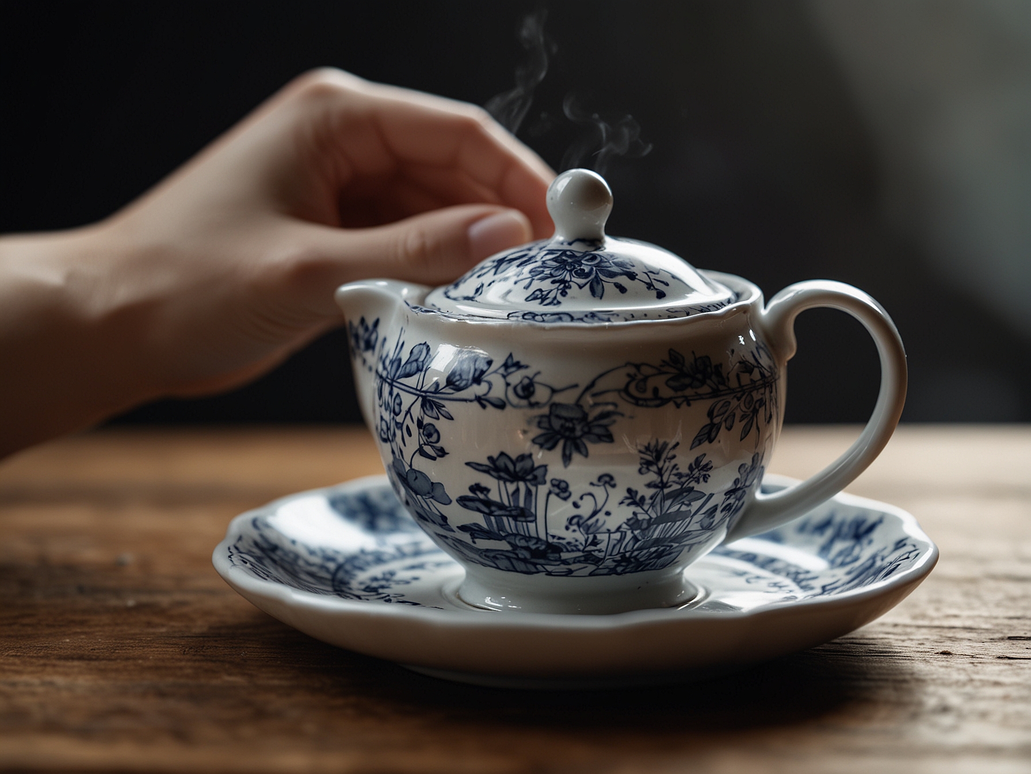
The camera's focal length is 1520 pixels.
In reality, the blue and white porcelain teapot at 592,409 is 11.8 centimeters wide.
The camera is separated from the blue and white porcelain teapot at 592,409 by 32.1 centimeters.
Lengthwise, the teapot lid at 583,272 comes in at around 6.9 centimeters.
